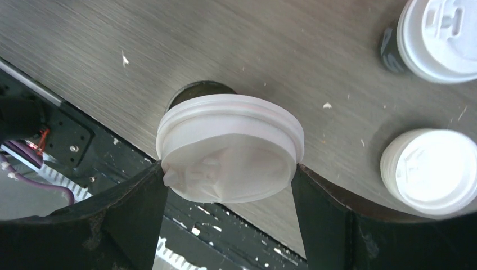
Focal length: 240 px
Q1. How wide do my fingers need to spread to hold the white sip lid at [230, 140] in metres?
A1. 0.085 m

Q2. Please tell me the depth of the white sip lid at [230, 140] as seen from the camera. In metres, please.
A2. 0.119 m

